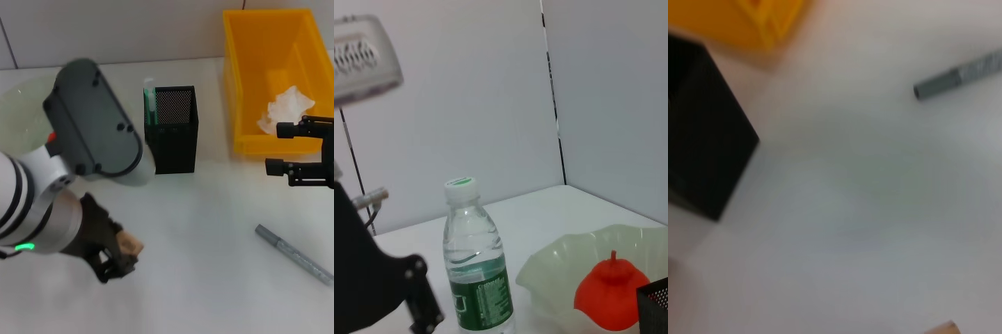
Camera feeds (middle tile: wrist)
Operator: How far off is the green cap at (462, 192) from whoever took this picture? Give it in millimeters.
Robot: 439
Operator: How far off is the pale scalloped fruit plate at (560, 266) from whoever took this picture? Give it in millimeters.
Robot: 571
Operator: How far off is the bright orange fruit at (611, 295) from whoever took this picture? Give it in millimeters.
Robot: 451
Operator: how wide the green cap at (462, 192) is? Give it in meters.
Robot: 0.031
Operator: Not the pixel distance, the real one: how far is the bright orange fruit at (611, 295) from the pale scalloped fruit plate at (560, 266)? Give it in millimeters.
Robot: 129
